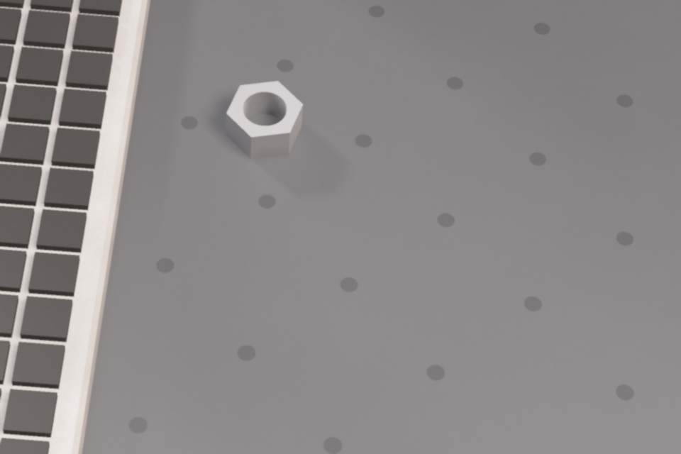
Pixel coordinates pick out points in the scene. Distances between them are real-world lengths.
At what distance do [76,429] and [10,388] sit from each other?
0.091 feet

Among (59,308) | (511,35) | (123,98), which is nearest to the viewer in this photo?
(59,308)

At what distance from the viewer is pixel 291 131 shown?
0.74 meters

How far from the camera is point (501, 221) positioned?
0.74 metres

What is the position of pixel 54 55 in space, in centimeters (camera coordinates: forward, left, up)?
(74.8, 11.0, 6.6)

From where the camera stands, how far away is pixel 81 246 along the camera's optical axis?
2.294ft

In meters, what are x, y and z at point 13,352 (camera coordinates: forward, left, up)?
(0.673, 0.113, -0.043)

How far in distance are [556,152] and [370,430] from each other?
0.15 m

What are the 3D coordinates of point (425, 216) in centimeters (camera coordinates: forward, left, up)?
(73.5, -3.2, 0.4)

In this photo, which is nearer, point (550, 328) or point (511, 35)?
point (550, 328)

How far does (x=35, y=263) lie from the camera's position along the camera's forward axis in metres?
0.69

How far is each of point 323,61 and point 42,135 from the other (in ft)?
0.40

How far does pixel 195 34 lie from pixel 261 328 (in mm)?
142

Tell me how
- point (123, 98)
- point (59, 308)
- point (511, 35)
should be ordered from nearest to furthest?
point (59, 308) → point (123, 98) → point (511, 35)

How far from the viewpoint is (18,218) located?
0.70 m

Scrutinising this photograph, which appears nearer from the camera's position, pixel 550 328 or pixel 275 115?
pixel 550 328

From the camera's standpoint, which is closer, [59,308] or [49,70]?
[59,308]

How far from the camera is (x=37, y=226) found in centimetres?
70.4

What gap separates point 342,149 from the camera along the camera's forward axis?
752 mm

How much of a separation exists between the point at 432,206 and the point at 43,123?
0.15 meters

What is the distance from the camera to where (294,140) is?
0.75m

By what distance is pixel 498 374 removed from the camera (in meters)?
0.70
